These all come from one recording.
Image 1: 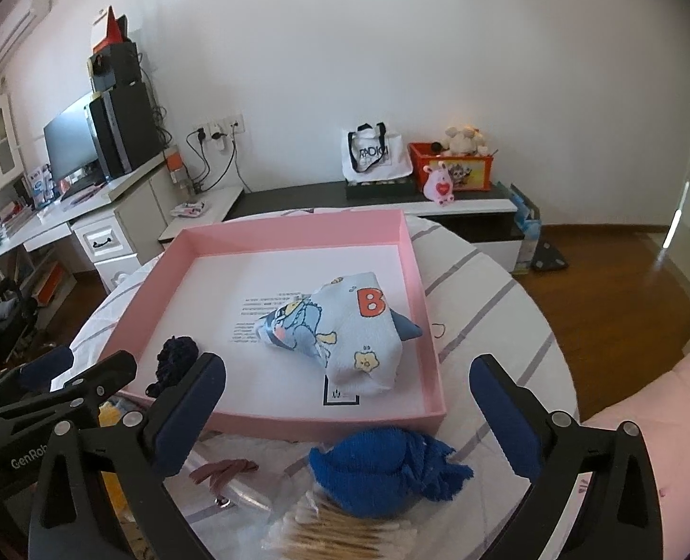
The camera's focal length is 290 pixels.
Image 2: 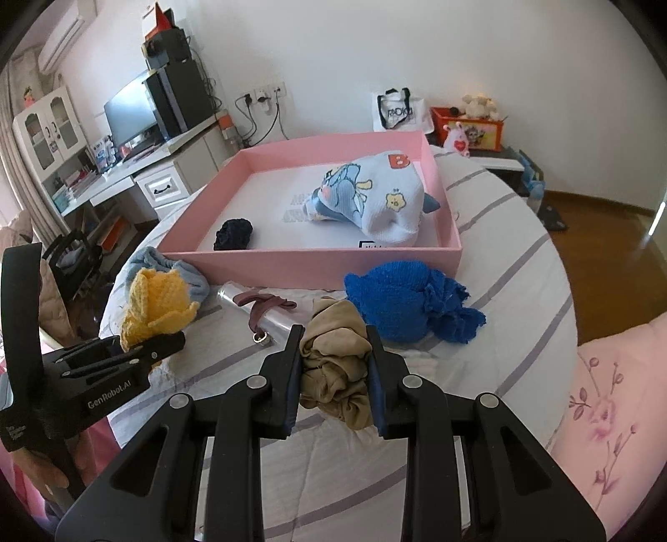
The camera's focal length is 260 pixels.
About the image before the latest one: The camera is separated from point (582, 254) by 133.0 centimeters.
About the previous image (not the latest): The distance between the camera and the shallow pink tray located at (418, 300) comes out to 23.1 centimeters.
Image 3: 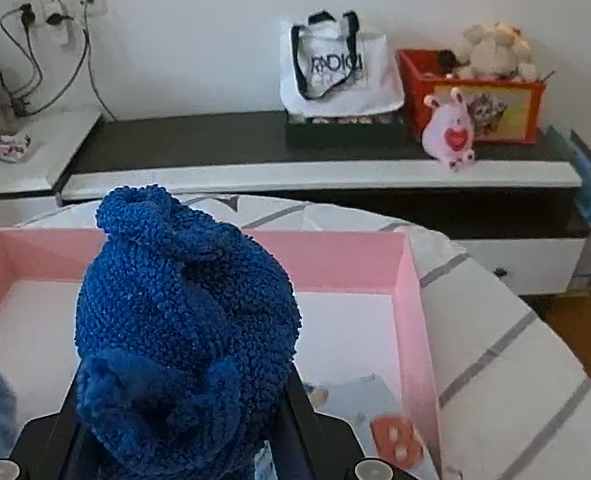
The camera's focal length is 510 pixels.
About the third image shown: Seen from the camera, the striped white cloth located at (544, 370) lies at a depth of 26.6 centimeters.
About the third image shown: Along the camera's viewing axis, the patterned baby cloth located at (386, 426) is 15.7 centimeters out.
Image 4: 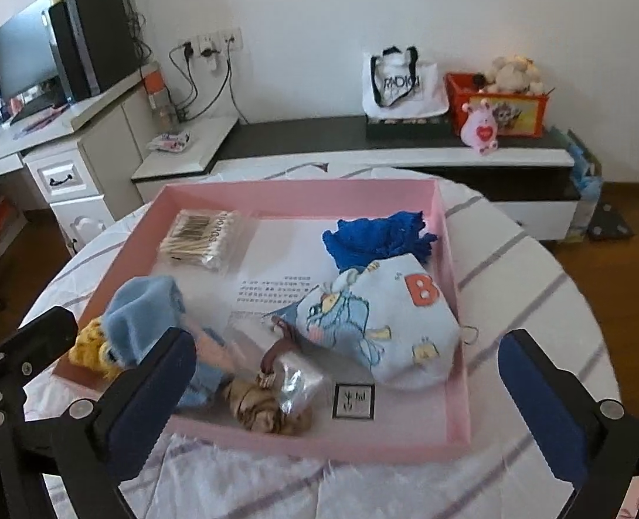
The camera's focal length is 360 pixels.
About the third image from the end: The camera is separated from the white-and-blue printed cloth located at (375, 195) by 17.4 centimeters.
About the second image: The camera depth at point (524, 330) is 14.2 centimeters.
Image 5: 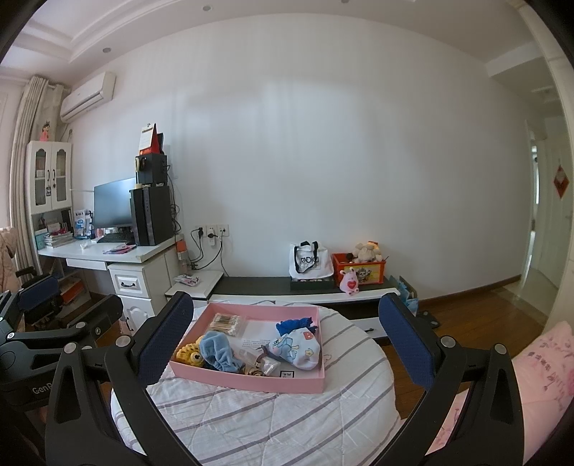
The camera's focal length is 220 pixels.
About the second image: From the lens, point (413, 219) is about 17.3 centimeters away.
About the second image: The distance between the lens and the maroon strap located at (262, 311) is 16.2 centimeters.
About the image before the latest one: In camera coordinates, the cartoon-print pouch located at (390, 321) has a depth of 17.5 centimeters.
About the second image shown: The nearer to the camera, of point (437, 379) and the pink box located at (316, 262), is point (437, 379).
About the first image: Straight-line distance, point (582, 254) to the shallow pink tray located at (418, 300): 176.2 centimeters.
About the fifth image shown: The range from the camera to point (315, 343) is 34.0 centimeters.
